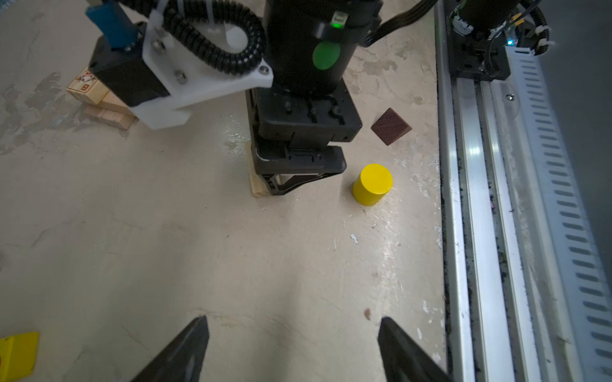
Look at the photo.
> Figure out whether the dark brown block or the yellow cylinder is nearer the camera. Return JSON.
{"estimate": "yellow cylinder"}
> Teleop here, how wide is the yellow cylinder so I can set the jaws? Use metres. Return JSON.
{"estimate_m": 0.028}
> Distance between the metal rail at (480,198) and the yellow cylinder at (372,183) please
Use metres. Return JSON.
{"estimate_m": 0.127}
